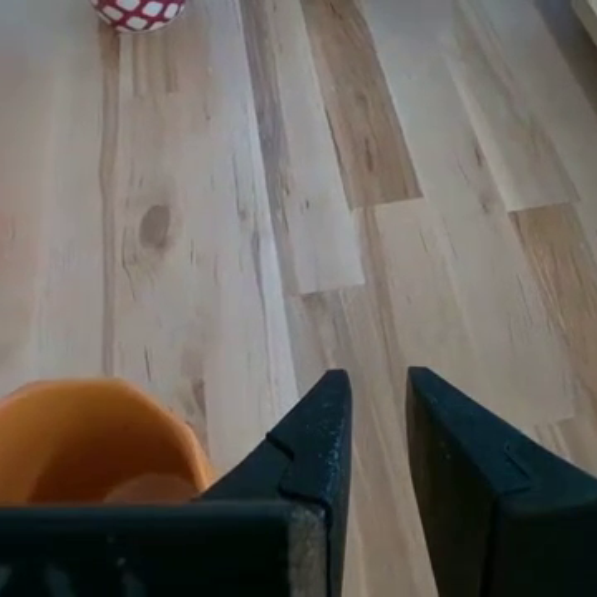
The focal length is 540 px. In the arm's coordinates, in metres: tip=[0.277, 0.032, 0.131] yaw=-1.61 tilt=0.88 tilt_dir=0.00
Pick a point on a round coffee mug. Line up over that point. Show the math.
Round coffee mug: at (77, 445)
Spot straight below the gripper: (369, 504)
Gap right in the image ≈ -0.106 m
Gap up in the image ≈ 0.012 m
Image right, in the arm's axes = (cos(yaw), sin(yaw)) = (cos(-1.61), sin(-1.61)) = (-0.039, -0.999)
Image up, in the arm's axes = (-sin(yaw), cos(yaw)) = (0.999, -0.039)
Move = gap right × image right + gap up × image up = -0.106 × (-0.039, -0.999) + 0.012 × (0.999, -0.039) = (0.016, 0.105) m
Goal = tip + move = (0.277, 0.032) + (0.016, 0.105) = (0.293, 0.137) m
Distance to move = √(0.016² + 0.105²) = 0.106 m
Lined up before moving (within 0.02 m)? 0.106 ≥ 0.02, so no
